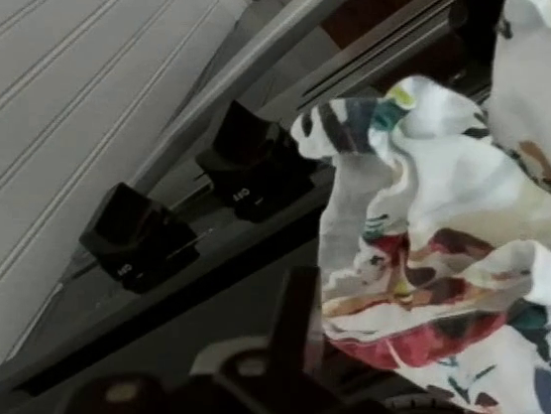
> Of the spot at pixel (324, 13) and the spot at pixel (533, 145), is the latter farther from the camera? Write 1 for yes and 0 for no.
0
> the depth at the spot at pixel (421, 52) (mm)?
~375 mm
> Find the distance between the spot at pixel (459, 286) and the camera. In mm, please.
~226 mm
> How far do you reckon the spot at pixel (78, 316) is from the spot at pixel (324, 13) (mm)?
~227 mm
